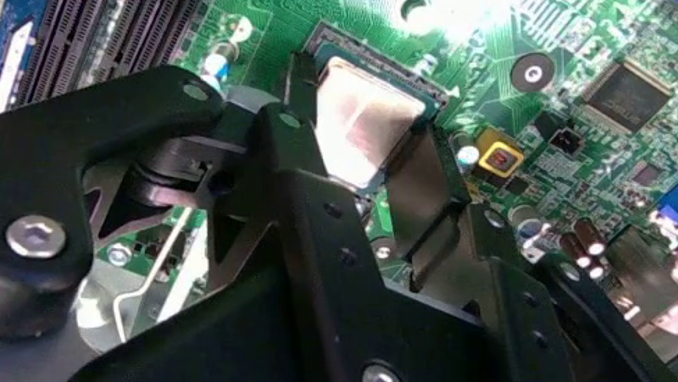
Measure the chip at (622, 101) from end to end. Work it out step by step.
True size ≈ 1.7 cm
Edge pixels: (607, 121), (647, 73)
Apparent size = √((647 - 607)² + (121 - 73)²) = 62 px
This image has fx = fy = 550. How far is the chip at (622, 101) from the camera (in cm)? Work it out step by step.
Depth = focal length · true size / apparent size = 550 · 1.7 / 62 = 15.1 cm
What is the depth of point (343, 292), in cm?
7.5
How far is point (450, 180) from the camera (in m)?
0.14
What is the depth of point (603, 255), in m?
0.19
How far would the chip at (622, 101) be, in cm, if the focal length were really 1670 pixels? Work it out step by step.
Depth = focal length · true size / apparent size = 1670 · 1.7 / 62 = 45.8 cm
